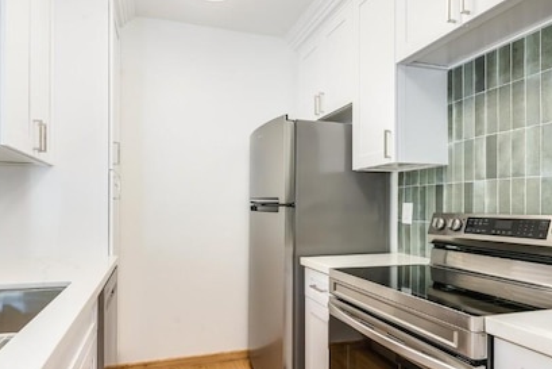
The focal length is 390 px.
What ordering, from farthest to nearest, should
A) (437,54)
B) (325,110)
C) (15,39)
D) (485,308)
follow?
1. (325,110)
2. (437,54)
3. (15,39)
4. (485,308)

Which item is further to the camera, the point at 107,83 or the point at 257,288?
the point at 257,288

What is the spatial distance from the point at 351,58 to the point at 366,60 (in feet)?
0.57

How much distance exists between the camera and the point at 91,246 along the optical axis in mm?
2049

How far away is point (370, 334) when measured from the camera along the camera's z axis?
56.0 inches

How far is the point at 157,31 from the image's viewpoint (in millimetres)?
2846

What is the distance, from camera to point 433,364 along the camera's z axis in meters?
1.12

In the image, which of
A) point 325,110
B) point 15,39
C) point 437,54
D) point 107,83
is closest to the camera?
point 15,39

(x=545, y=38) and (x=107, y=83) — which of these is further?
(x=107, y=83)

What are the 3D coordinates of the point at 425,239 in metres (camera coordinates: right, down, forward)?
(0.79, 0.30, 2.11)

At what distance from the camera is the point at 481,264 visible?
1609 mm

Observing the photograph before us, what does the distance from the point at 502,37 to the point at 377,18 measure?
0.60 meters

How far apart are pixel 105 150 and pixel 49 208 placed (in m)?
0.43

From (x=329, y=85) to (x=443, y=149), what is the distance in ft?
2.89

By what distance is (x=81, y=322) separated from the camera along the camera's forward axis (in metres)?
1.12

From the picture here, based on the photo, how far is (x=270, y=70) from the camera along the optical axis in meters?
3.15

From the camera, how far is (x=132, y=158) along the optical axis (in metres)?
2.74

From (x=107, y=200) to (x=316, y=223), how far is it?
1180 mm

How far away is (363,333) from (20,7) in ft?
6.07

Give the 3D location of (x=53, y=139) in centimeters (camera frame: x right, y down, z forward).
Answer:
(-119, -24, 202)

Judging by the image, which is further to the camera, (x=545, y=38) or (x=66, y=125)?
(x=66, y=125)

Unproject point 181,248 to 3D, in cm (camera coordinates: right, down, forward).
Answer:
(-70, 47, 282)

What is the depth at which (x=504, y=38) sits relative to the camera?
1.70m
